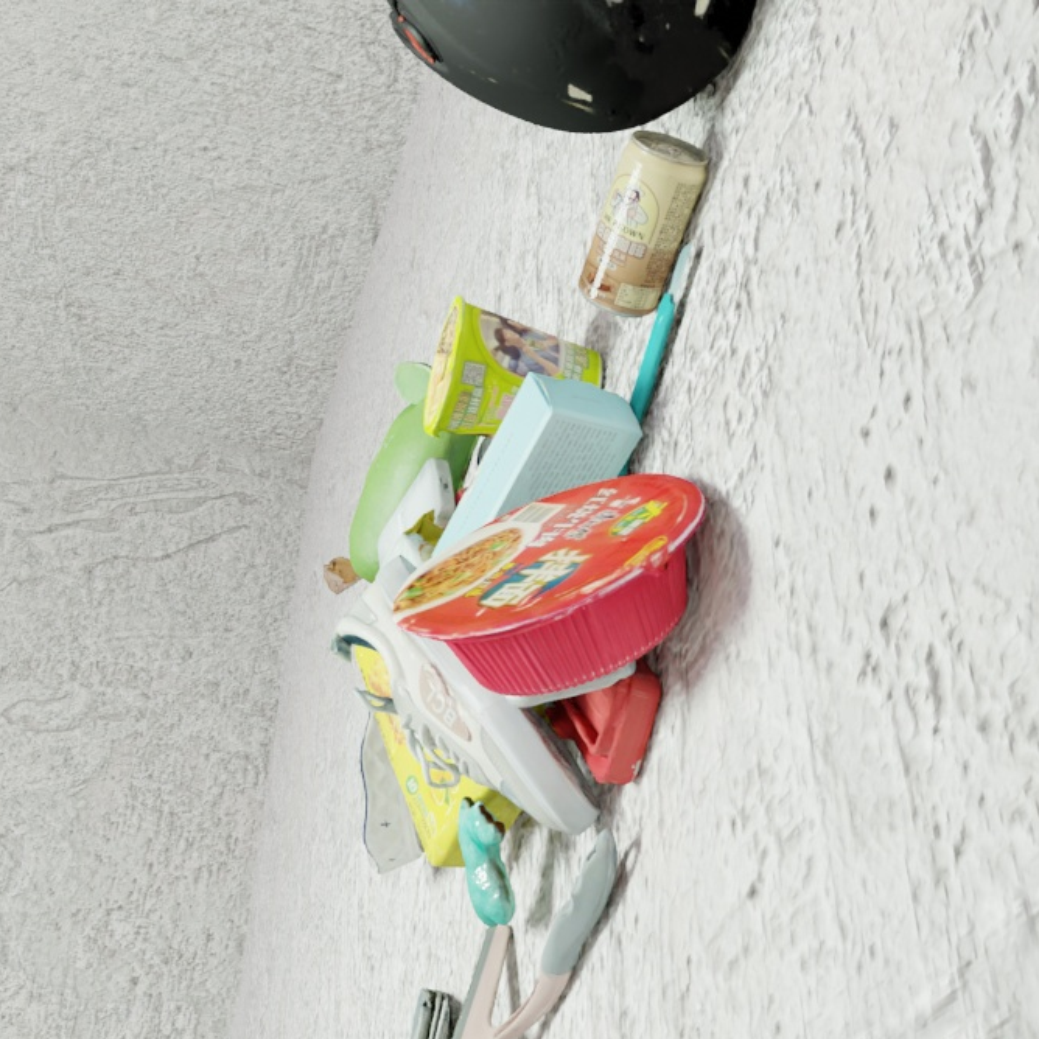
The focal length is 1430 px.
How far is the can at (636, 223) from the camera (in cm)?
97.9
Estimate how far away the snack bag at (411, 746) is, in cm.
109.1
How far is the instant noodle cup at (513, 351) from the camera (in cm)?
112.7
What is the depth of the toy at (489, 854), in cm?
97.7
